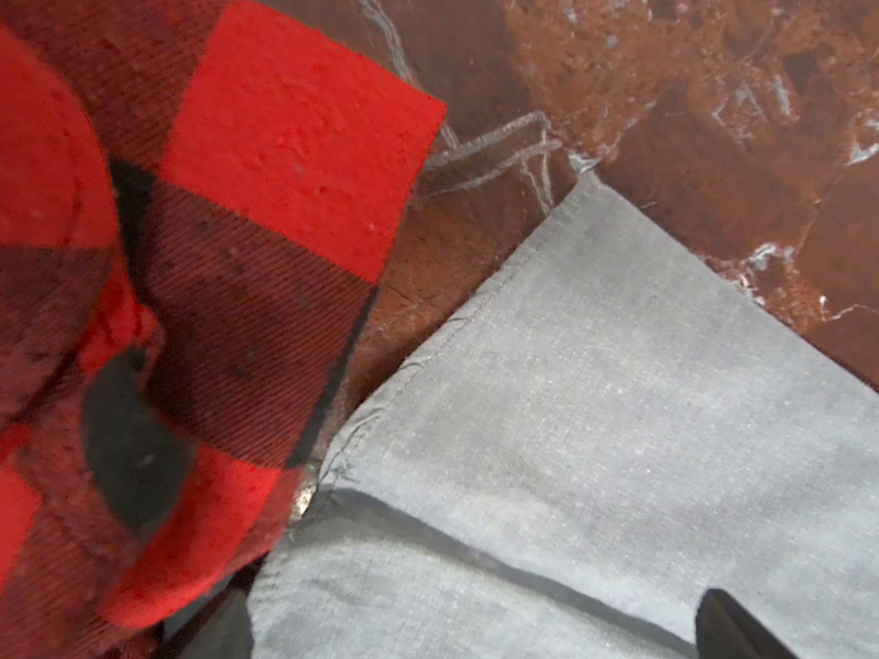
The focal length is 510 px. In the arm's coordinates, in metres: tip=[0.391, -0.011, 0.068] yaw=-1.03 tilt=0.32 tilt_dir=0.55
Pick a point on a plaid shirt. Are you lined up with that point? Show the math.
Plaid shirt: pixel (80, 175)
Spot straight below the gripper: (468, 488)
Gap right in the image ≈ -0.053 m
Gap up in the image ≈ 0.074 m
Image right, in the arm's axes = (cos(yaw), sin(yaw)) = (cos(-1.03), sin(-1.03)) = (0.515, -0.857)
Image up, in the arm's axes = (-sin(yaw), cos(yaw)) = (0.857, 0.515)
Move = gap right * image right + gap up * image up = -0.053 * (0.515, -0.857) + 0.074 * (0.857, 0.515) = (0.036, 0.084) m
Target = tip + move = (0.391, -0.011) + (0.036, 0.084) = (0.427, 0.073) m
Distance to move = sqrt(0.036^2 + 0.084^2) = 0.091 m
Lined up (within 0.02 m)? 0.091 >= 0.02, so no
